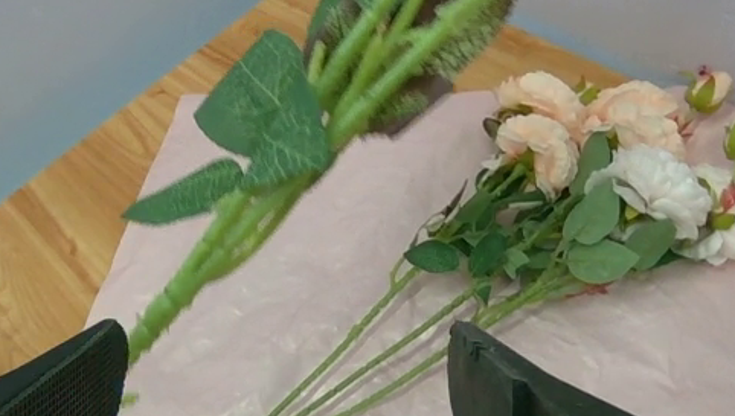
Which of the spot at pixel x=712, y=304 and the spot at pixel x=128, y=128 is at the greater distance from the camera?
spot at pixel x=128, y=128
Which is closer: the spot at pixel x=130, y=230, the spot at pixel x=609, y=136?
spot at pixel x=609, y=136
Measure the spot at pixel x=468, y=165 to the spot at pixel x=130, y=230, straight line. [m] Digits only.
0.300
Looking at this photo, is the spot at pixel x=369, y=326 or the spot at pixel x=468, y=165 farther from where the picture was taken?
spot at pixel x=468, y=165
